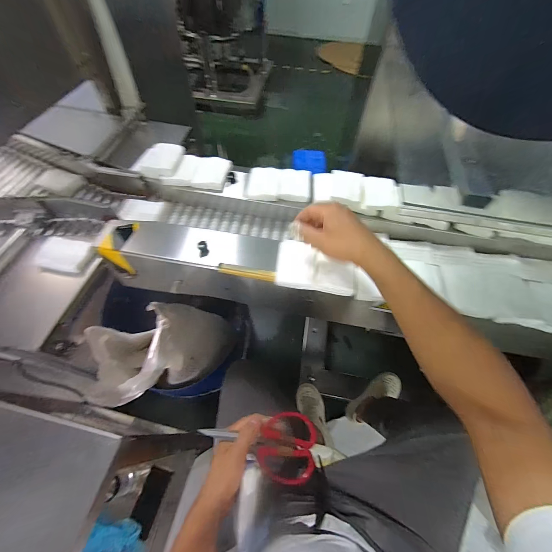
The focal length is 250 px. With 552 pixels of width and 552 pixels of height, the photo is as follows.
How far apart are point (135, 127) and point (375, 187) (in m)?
0.801

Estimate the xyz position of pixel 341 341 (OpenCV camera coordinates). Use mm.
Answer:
(365, 362, 1400)

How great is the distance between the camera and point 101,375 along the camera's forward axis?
0.783m

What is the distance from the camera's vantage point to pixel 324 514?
45.3cm

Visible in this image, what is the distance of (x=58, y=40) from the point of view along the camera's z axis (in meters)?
0.710

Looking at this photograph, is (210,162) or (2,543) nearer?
(2,543)

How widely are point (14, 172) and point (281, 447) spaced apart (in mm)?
1020

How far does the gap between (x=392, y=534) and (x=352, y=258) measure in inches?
19.92

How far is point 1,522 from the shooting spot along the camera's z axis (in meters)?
0.322

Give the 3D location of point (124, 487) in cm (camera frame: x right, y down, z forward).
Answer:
(-44.6, 62.2, 74.9)

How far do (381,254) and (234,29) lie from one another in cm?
275.6

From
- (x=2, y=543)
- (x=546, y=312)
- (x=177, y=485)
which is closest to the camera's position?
(x=2, y=543)

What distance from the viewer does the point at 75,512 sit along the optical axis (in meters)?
0.325

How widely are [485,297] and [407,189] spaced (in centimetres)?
27.7

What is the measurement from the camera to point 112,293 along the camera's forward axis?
0.988m

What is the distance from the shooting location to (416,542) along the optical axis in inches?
17.90

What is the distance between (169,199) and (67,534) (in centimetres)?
62.8

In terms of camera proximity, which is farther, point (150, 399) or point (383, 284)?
point (150, 399)

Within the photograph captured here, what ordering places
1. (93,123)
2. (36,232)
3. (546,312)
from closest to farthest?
(546,312) < (36,232) < (93,123)

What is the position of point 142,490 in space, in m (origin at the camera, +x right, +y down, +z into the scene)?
(-0.399, 0.645, 0.764)

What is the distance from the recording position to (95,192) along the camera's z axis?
2.308ft

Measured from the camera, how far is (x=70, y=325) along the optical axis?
1.719 ft

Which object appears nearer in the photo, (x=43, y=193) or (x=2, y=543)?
(x=2, y=543)
